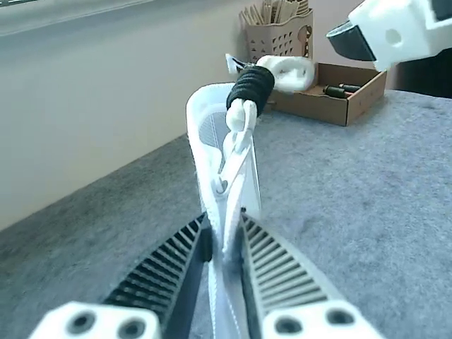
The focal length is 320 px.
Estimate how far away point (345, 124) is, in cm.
61.4
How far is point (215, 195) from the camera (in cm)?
14.3
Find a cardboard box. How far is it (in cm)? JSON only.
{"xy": [311, 104], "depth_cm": 64.4}
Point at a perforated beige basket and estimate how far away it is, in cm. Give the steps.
Position in the image: (289, 38)
Edges: (245, 37), (312, 33)
Size in the image = √((312 − 245)² + (37 − 33)²) = 67 px
Physical size ≈ 16.1 cm
Depth = focal length × physical size ÷ size in the image = 320 × 16.1 ÷ 67 = 76.9 cm
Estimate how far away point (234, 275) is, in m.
0.135
